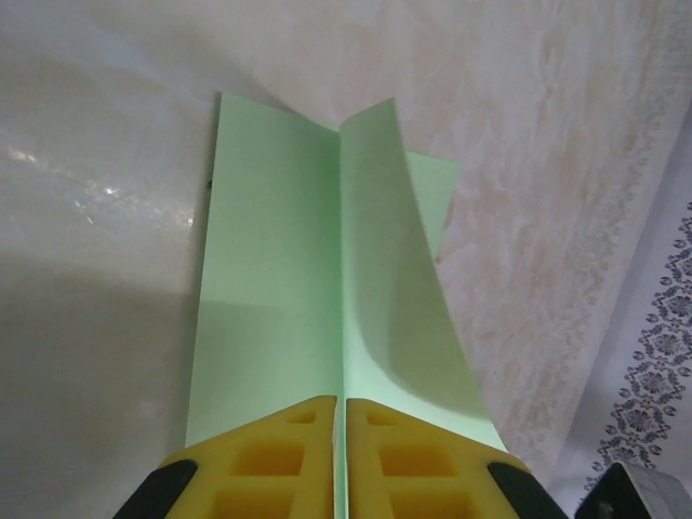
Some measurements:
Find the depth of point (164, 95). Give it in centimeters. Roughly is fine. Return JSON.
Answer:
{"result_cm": 8}
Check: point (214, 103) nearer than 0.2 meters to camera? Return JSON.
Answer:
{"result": true}
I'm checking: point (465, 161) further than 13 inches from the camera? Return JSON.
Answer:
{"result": false}
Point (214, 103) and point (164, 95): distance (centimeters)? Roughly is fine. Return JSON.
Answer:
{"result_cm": 1}
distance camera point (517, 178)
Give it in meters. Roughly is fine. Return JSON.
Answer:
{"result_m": 0.21}
